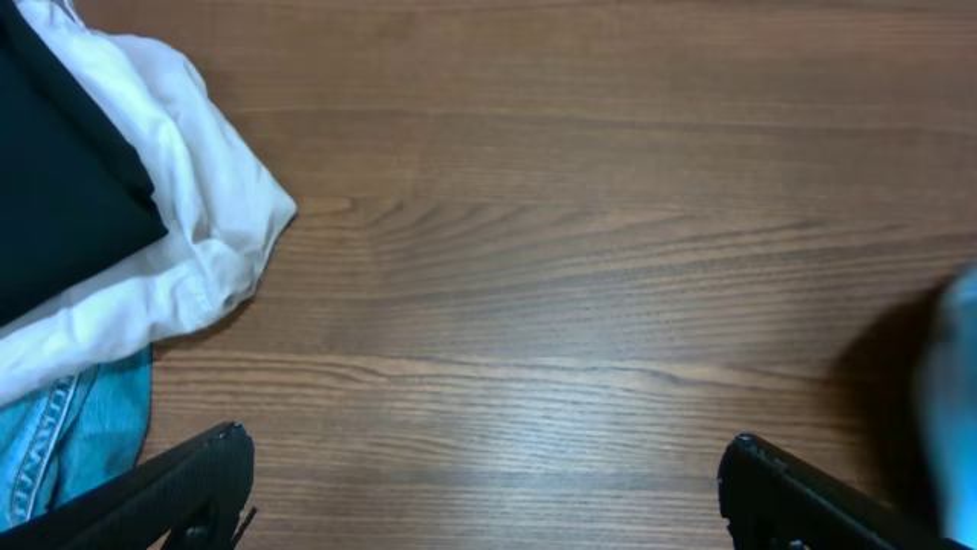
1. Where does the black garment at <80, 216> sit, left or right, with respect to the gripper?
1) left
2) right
1
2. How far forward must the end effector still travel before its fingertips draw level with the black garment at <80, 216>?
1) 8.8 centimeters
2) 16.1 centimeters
2
